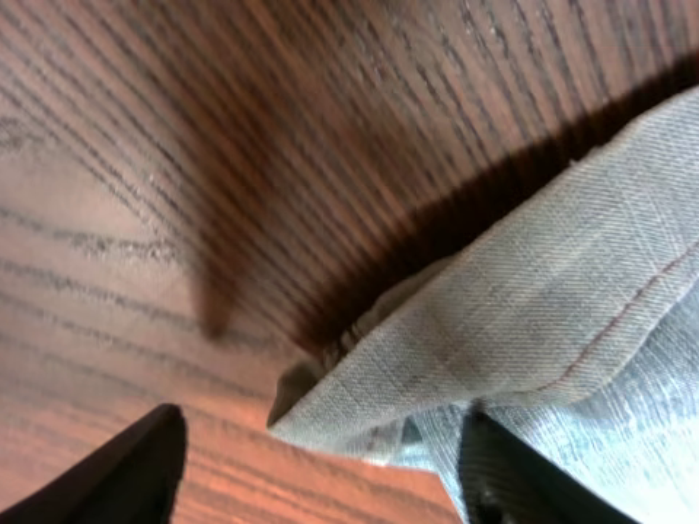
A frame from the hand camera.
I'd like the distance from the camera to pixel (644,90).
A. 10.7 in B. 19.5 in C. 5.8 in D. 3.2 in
D. 3.2 in
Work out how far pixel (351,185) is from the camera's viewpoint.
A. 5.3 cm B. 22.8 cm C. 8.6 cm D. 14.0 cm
C. 8.6 cm
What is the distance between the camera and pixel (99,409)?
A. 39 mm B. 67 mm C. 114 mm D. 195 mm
C. 114 mm
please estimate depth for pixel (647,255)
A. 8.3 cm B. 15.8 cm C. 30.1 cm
A. 8.3 cm
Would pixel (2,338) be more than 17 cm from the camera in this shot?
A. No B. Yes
A. No
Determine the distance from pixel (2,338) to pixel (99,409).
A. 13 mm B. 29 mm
B. 29 mm
